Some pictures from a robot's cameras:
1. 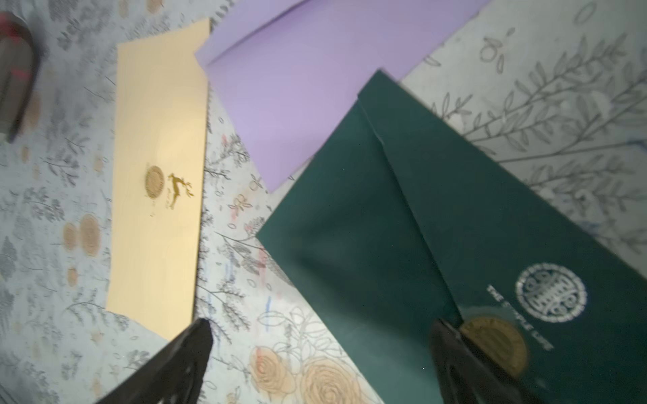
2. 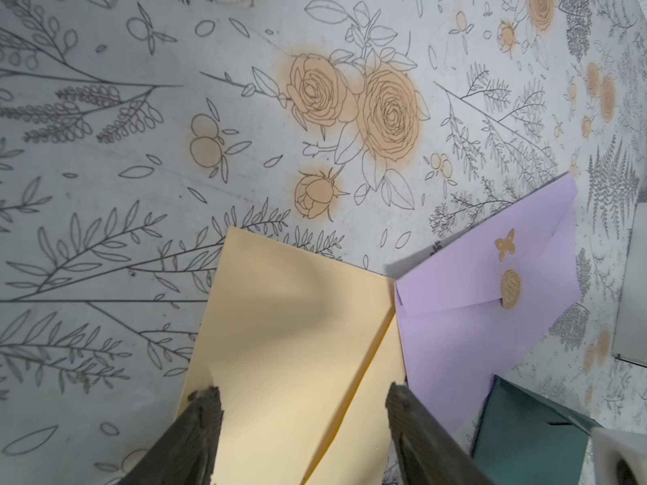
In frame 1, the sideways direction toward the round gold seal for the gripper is right.
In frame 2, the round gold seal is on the right.
